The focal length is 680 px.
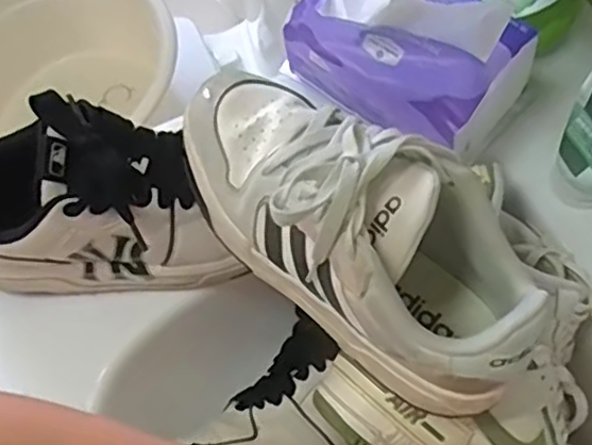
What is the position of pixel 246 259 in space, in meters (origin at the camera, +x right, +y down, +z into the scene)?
(-0.029, 0.021, 0.396)

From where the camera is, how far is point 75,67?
3.555 feet

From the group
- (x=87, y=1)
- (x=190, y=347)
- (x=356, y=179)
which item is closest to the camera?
(x=356, y=179)

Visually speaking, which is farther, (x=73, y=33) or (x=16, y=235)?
(x=73, y=33)

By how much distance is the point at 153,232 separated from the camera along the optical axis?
0.426 meters

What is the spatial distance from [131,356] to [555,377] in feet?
0.913

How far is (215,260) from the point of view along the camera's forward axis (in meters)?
0.450

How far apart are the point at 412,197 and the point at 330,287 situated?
6.4 centimetres

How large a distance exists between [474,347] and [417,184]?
0.082 metres

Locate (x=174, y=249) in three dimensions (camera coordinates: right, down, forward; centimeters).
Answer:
(-7.7, 1.7, 43.7)

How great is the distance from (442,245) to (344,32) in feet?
0.551

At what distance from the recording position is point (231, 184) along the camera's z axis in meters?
0.395

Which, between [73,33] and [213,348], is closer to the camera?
[213,348]

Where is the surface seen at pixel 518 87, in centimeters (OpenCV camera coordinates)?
(16.2, -9.8, 49.2)

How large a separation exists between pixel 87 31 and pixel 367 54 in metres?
0.724

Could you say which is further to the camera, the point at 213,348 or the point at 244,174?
the point at 213,348

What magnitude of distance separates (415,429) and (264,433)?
0.104 meters

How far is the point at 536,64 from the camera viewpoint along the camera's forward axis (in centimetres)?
51.7

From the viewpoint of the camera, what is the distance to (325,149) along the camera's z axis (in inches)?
14.60

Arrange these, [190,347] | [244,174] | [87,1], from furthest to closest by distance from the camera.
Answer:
[87,1] → [190,347] → [244,174]

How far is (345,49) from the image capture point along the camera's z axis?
0.461 metres

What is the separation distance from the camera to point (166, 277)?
460mm

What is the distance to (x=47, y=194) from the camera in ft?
1.305
